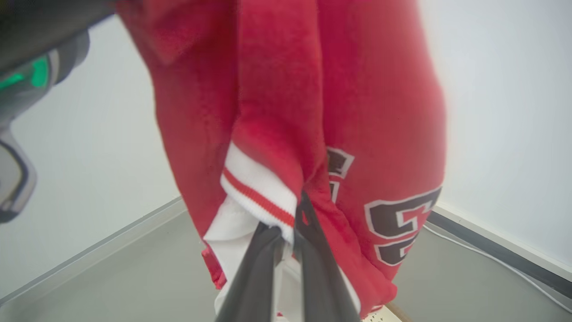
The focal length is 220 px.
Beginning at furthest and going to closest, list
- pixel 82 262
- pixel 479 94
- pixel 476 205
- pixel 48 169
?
pixel 82 262 > pixel 476 205 > pixel 48 169 > pixel 479 94

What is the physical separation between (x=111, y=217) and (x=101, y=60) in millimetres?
409

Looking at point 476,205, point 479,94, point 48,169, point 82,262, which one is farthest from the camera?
point 82,262

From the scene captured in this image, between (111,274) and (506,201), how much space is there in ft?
3.286

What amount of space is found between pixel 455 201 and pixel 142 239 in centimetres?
90.8

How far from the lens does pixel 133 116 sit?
1.832 feet

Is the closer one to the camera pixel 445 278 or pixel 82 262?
pixel 445 278

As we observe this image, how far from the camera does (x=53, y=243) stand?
1.732 ft

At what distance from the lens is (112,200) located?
0.602 m

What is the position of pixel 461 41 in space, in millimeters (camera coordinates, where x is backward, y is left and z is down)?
(-387, -325, -253)

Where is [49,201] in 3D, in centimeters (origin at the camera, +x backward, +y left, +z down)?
(-48.5, 54.3, 5.1)

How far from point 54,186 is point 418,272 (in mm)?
883

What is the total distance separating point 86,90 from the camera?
1.583 feet

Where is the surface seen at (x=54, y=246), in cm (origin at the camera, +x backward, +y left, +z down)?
(-53.3, 58.6, 17.2)

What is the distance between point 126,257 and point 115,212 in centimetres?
14.0

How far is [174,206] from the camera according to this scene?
2.300 feet

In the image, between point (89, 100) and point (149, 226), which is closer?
point (89, 100)

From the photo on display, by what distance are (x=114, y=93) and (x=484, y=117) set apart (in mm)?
816

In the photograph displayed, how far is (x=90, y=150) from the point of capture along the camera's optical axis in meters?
0.530

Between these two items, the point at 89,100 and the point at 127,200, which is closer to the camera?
the point at 89,100

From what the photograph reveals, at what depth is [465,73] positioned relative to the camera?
0.408 m

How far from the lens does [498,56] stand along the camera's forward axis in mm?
357

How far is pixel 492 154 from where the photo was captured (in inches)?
17.24
